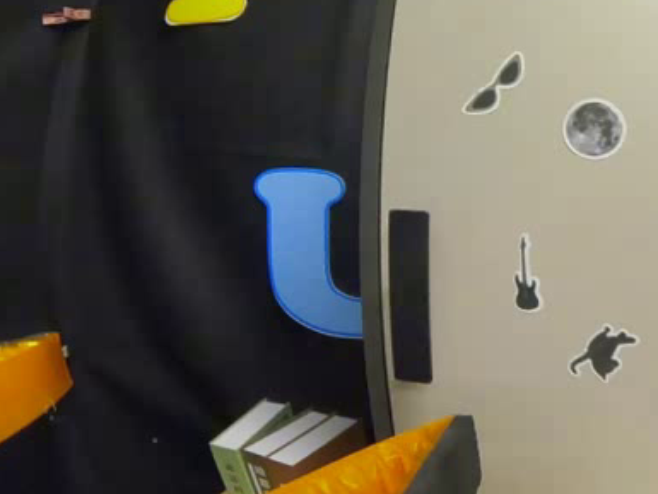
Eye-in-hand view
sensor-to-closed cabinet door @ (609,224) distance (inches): 13
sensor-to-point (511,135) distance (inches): 14
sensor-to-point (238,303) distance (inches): 39
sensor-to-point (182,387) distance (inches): 42
